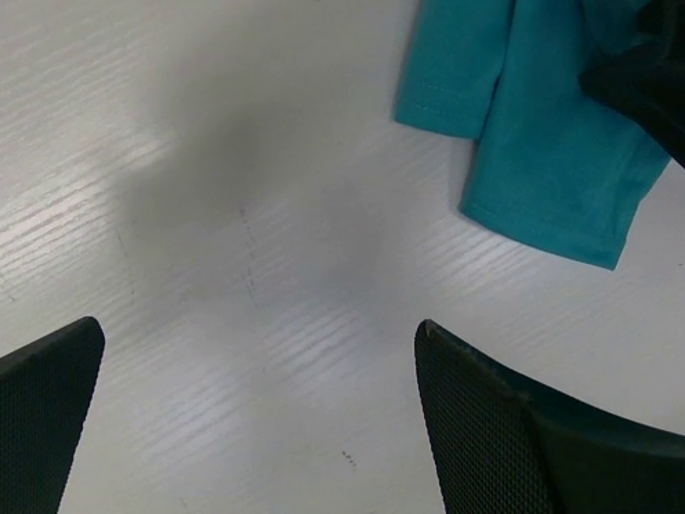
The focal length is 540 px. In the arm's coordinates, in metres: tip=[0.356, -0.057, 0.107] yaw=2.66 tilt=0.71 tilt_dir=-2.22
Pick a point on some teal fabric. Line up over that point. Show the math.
Teal fabric: at (522, 8)
Where the gripper would land: (232, 263)
Offset right in the image ≈ 0.117 m
Offset up in the image ≈ 0.106 m
Image right, in the arm's axes = (cos(yaw), sin(yaw)) = (cos(2.66), sin(2.66)) = (-0.886, 0.463)
Image up, in the arm's axes = (-sin(yaw), cos(yaw)) = (-0.463, -0.886)
Move = offset right * image right + offset up * image up = 0.117 * (-0.886, 0.463) + 0.106 * (-0.463, -0.886) = (-0.153, -0.040) m
Target = tip + move = (0.356, -0.057) + (-0.153, -0.040) = (0.203, -0.097) m
Length of the move = sqrt((-0.153)^2 + (-0.040)^2) = 0.158 m
Lined up before the move (within 0.02 m)? 0.158 >= 0.02, so no
